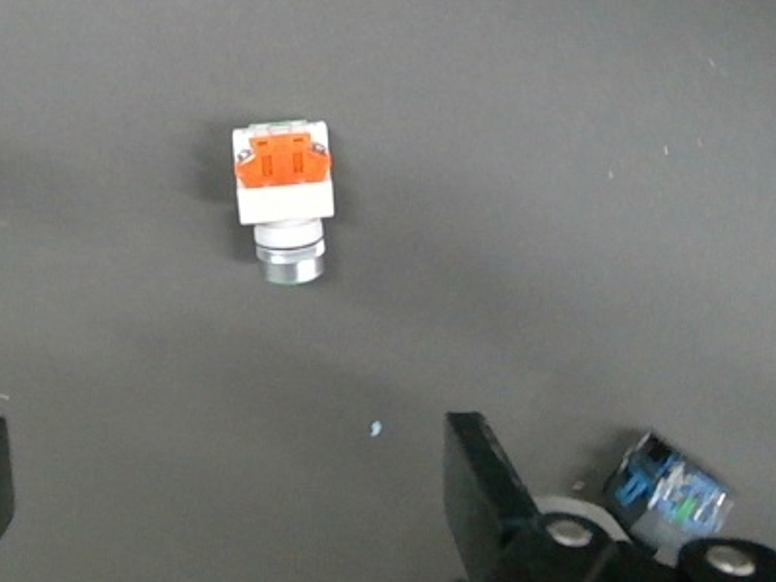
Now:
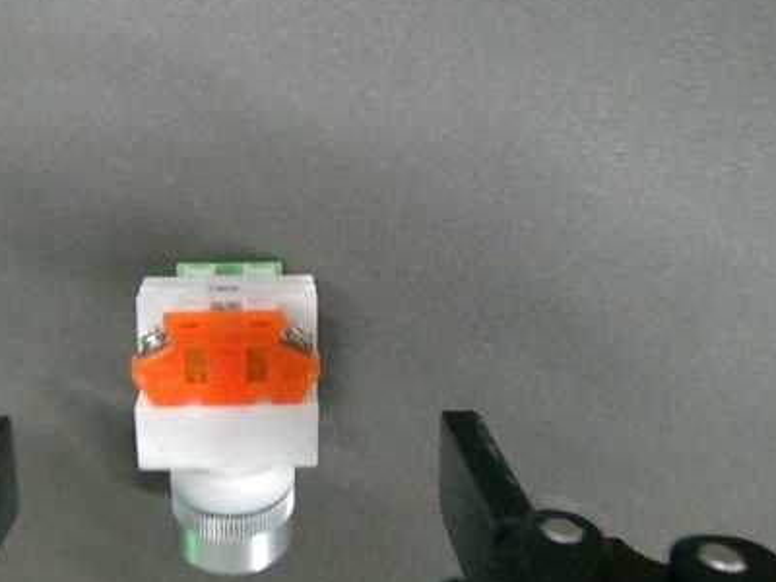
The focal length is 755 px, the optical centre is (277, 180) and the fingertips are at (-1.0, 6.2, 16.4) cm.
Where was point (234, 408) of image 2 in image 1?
[287, 187]
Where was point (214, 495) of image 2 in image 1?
[279, 238]
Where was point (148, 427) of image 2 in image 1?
[244, 200]
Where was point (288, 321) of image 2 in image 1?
[312, 138]
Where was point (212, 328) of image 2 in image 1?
[273, 144]
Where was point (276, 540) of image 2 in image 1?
[314, 265]
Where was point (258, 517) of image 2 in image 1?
[303, 249]
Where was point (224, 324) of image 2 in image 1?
[279, 141]
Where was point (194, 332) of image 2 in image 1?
[265, 147]
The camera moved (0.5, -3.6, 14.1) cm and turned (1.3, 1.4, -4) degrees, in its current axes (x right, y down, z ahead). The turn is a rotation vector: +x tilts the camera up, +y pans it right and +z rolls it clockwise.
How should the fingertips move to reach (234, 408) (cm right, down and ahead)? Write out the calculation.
Same point in image 1: (287, 187)
Lens distortion: small
With the camera's turn undone = (287, 187) rotated by (-1.3, -1.4, 4) degrees = (267, 204)
Parallax in y = 204 - 408 = -204 px
Pixels from centre = 204 - 180 = 24 px
Depth = (focal length · move down - pixels from centre · move ahead) / parallax = (755 · (-3.6) - 24 · 14.1) / (-204) = (-2718 - 338.4) / (-204) = -3056.4 / (-204) = 15.0 cm
Right of the camera = (x - centre x) · depth / focal length = (234 - 277) · 15.0 / 755 = -0.9 cm
Down from the camera = (y - centre y) · depth / focal length = (408 - 180) · 15.0 / 755 = 4.5 cm
Offset = (right, down, depth) - fingertips = (-0.9, 4.5, 15.0) - (-1.0, 6.2, 16.4) = (0.1, -1.7, -1.4) cm
Would the fingertips close on that exact spot? no
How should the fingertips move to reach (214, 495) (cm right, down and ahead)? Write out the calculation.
Same point in image 1: (279, 238)
Lens distortion: small
With the camera's turn undone = (279, 238) rotated by (-1.3, -1.4, 4) degrees = (256, 255)
Parallax in y = 255 - 495 = -240 px
Pixels from centre = 255 - 180 = 75 px
Depth = (focal length · move down - pixels from centre · move ahead) / parallax = (755 · (-3.6) - 75 · 14.1) / (-240) = (-2718 - 1057.5) / (-240) = -3775.5 / (-240) = 15.7 cm
Right of the camera = (x - centre x) · depth / focal length = (214 - 277) · 15.7 / 755 = -1.3 cm
Down from the camera = (y - centre y) · depth / focal length = (495 - 180) · 15.7 / 755 = 6.6 cm
Offset = (right, down, depth) - fingertips = (-1.3, 6.6, 15.7) - (-1.0, 6.2, 16.4) = (-0.3, 0.4, -0.7) cm
Would the fingertips close on that exact spot? yes
